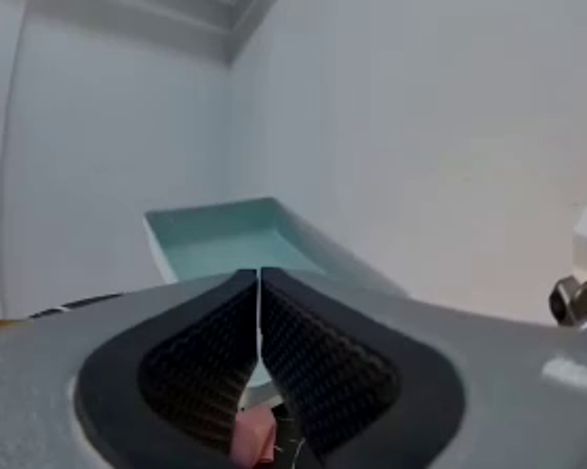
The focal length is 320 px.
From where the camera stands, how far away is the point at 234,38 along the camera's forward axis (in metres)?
1.31

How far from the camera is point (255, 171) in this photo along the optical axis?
1329 millimetres

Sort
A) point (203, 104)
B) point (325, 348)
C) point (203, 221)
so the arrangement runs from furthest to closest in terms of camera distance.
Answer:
1. point (203, 104)
2. point (203, 221)
3. point (325, 348)

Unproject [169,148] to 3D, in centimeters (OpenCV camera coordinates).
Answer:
(-51.3, -33.3, 121.7)

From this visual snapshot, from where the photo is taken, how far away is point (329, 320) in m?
0.08

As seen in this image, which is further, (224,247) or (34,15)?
(34,15)

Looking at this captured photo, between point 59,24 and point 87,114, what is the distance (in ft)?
1.13

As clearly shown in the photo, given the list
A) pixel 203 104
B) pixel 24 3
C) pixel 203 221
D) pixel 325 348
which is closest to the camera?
pixel 325 348

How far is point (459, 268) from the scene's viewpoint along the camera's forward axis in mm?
888

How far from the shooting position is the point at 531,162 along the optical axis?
718 mm

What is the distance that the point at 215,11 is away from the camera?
1221 mm

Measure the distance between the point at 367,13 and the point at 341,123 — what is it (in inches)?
15.71

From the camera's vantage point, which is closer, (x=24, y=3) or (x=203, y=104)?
(x=24, y=3)

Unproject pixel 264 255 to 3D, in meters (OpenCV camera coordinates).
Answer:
(-0.031, 0.023, 0.345)

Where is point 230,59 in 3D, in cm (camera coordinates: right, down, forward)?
(-30.6, -82.5, 134.1)

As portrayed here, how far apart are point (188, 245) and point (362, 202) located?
802 millimetres

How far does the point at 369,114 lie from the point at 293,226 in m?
0.75

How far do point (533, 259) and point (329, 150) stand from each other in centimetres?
70.3

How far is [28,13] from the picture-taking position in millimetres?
664

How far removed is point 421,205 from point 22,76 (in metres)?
1.33

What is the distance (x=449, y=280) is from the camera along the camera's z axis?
0.91m

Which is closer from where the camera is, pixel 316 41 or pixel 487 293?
pixel 487 293

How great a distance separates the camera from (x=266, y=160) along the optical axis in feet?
4.21
